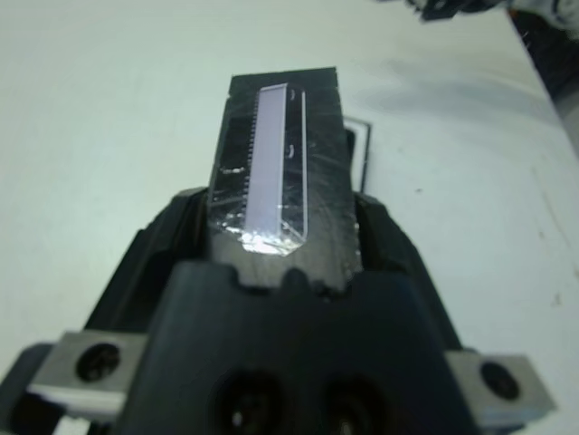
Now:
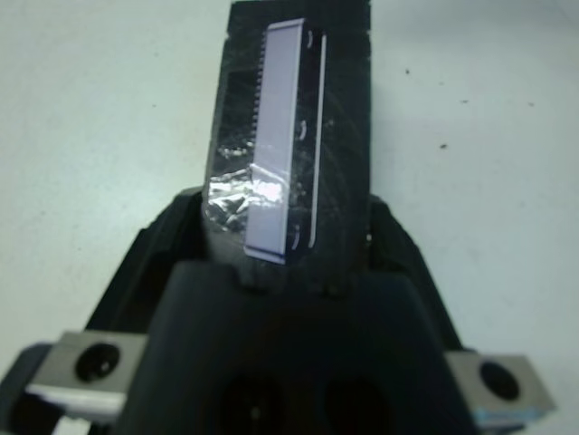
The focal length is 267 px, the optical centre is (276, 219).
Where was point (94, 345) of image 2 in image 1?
on the gripper
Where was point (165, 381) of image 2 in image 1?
on the gripper
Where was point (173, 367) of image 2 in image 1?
on the gripper
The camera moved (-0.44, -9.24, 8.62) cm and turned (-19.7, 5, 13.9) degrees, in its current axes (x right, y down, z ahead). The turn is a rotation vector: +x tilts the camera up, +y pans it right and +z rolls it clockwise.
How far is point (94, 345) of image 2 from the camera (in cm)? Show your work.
Same point in image 1: it moves with the camera, so can't triangulate
Depth ~ 5.1 cm
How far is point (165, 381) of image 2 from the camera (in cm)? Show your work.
Same point in image 1: it moves with the camera, so can't triangulate
Depth ~ 4.1 cm
